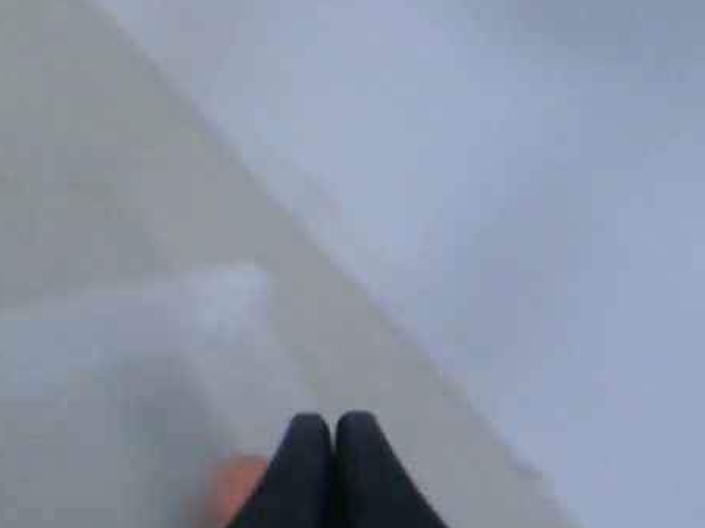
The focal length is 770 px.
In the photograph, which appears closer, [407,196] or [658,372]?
[658,372]

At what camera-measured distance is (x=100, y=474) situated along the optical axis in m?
0.408

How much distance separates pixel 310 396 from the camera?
0.495 metres

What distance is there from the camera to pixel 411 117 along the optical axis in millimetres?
539

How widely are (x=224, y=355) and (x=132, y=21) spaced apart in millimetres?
396

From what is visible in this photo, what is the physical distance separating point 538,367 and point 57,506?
30.7 cm

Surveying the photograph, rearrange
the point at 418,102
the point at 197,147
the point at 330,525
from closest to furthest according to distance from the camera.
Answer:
the point at 330,525
the point at 418,102
the point at 197,147

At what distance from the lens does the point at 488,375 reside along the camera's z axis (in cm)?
54.3

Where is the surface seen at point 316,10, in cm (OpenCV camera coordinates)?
(-2.7, -19.0, 57.8)

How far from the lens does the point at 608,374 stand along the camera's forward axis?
48.6 cm

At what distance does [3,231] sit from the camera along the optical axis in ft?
1.671

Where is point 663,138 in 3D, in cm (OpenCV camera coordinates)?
(16.6, -6.7, 41.8)

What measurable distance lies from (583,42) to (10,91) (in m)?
0.444

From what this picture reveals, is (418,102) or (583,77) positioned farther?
(418,102)

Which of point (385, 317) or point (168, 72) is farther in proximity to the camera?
point (168, 72)

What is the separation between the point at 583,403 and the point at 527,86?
20.5 centimetres

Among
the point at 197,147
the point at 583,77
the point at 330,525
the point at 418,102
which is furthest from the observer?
the point at 197,147

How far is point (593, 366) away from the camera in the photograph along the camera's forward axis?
1.610 ft

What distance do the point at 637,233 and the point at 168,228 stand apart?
1.046ft

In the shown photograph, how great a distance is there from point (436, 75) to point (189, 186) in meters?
0.213

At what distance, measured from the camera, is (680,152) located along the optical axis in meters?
0.414

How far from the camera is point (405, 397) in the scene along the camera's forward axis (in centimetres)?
52.1

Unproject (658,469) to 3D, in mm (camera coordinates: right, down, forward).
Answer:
(187, 126, 478)
